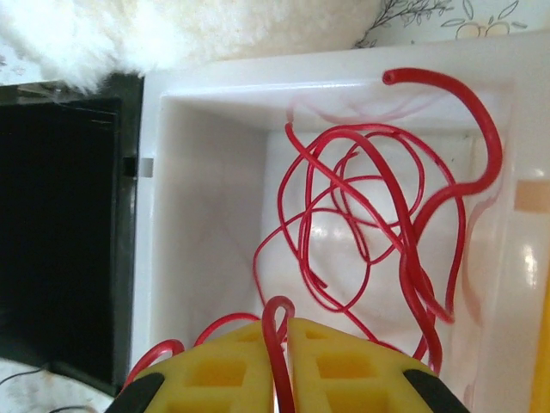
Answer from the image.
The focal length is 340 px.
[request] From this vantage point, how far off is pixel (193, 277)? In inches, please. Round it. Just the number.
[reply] 5
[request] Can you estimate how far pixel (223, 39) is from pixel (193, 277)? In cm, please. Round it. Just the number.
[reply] 9
